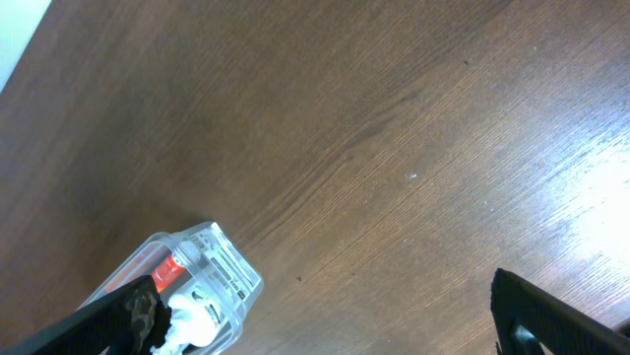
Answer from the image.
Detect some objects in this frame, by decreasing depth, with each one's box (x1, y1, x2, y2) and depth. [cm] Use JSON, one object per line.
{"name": "clear plastic container", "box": [82, 222, 263, 355], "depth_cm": 34.3}
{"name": "white plastic bottle", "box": [152, 279, 223, 355], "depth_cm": 29.9}

